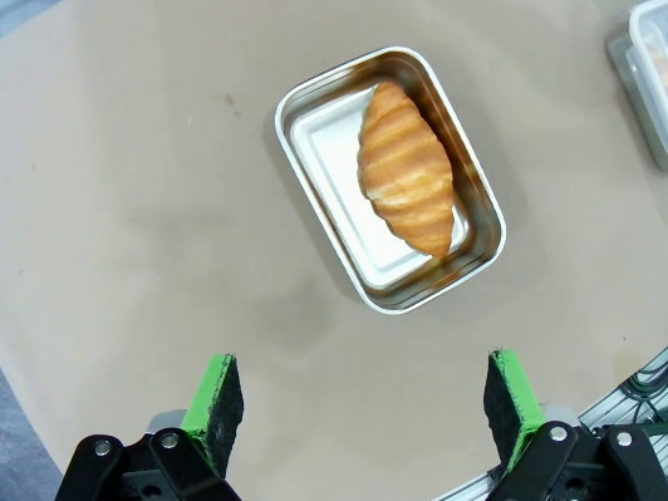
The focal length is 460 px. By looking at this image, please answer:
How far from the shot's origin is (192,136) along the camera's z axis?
0.357 metres

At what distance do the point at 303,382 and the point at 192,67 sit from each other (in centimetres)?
28.6

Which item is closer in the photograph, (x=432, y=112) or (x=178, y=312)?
(x=432, y=112)

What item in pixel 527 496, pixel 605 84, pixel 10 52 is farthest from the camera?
pixel 605 84

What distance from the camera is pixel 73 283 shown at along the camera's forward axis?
1.166ft

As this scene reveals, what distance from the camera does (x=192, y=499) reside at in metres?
0.077

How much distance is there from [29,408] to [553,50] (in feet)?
2.050

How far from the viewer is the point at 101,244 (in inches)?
14.01

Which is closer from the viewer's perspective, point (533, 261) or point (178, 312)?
point (178, 312)

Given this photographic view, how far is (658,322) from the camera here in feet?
1.395

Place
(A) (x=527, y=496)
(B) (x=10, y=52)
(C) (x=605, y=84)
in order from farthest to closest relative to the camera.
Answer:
(C) (x=605, y=84), (B) (x=10, y=52), (A) (x=527, y=496)

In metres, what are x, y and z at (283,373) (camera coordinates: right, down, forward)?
(-0.044, 0.106, 0.382)

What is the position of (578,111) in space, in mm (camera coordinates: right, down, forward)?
(242, -138, 393)

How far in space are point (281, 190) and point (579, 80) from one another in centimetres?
31.4

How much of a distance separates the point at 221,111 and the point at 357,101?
0.370 ft

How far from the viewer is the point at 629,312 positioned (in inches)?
16.47

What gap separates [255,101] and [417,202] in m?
0.157

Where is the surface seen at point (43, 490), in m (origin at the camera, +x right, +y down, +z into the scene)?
(-0.998, 0.823, 1.180)

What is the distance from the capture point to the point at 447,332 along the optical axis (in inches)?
15.55

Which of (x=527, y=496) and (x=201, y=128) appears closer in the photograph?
(x=527, y=496)

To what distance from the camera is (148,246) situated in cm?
36.1

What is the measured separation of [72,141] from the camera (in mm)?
345

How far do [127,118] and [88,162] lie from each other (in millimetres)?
51
